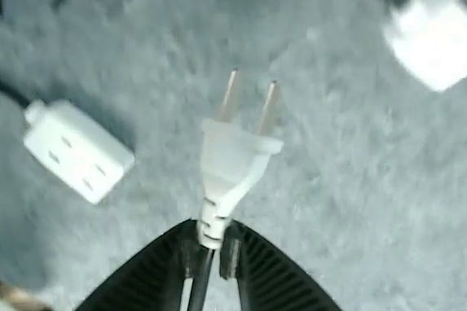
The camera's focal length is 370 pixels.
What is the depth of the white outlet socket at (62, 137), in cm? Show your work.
True size ≈ 6.1 cm
Opposite edges: (26, 109), (117, 181)
Size in pixels = √((117 - 26)² + (181 - 109)²) = 116 px
Distance = focal length × true size / size in pixels = 370 × 6.1 / 116 = 19.5 cm
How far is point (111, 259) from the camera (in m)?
0.24
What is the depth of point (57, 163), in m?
0.20
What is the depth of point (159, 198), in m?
0.22
